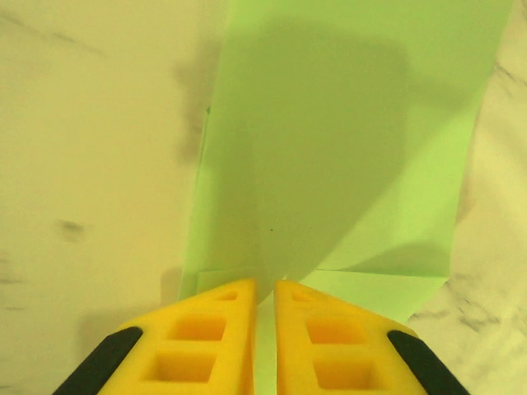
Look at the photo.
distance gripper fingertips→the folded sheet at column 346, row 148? 0.051 metres
